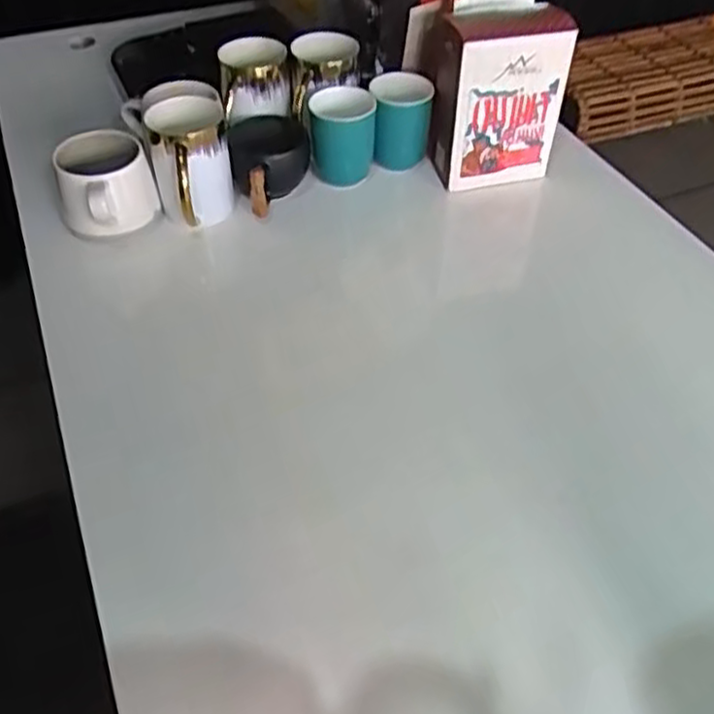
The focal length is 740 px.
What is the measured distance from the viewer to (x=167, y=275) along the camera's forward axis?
29.07 inches

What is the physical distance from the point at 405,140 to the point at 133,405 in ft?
1.36

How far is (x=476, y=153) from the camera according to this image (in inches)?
28.76

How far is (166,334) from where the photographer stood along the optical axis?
0.78 metres

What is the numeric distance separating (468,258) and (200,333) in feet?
0.99

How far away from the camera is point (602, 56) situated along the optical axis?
2025 millimetres

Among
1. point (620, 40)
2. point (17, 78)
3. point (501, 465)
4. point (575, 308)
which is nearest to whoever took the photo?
point (501, 465)

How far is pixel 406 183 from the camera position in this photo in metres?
0.78

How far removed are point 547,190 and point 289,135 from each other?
0.911ft

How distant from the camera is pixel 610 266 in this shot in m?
0.67

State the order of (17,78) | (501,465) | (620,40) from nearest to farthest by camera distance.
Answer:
1. (501,465)
2. (17,78)
3. (620,40)

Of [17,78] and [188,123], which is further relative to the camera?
[17,78]

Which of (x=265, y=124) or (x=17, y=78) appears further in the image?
(x=17, y=78)

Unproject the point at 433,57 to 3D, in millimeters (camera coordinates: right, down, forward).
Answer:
(79, -311, 769)

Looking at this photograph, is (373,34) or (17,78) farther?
(17,78)

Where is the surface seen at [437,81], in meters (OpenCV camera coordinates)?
(0.080, -0.274, 0.736)

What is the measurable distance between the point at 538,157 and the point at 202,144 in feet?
1.11

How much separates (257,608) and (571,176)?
55.2 cm

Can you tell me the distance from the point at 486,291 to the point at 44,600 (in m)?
0.79

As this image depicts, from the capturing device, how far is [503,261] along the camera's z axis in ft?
2.68

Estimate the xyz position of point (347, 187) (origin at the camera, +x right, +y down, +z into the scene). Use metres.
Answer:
(-0.009, -0.174, 0.761)

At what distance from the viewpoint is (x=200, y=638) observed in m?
0.45

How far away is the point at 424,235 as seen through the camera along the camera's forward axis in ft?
2.58
